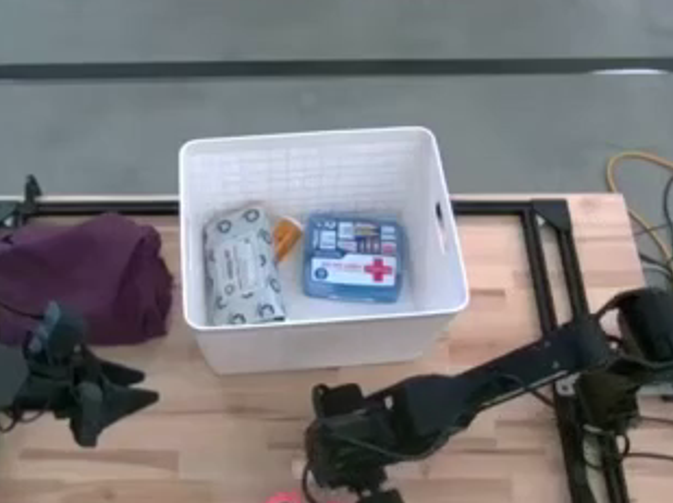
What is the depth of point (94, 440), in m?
0.654
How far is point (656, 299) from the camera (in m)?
0.680
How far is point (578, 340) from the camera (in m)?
0.667
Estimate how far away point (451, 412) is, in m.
0.728
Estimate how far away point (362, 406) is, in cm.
92.6
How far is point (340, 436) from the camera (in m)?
0.761
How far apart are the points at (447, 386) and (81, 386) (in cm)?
37.7
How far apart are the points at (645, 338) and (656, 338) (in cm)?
1.0
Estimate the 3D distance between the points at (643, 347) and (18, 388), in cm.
61.5
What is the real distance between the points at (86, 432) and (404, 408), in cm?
33.8
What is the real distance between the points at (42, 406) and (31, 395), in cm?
1.9
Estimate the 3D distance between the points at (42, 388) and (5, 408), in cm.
4.0
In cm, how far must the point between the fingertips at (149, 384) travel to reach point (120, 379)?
3.6
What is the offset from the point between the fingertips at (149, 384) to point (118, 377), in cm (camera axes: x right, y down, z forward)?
-3.6, -0.6, 1.1
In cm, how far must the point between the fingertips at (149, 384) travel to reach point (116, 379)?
4.0
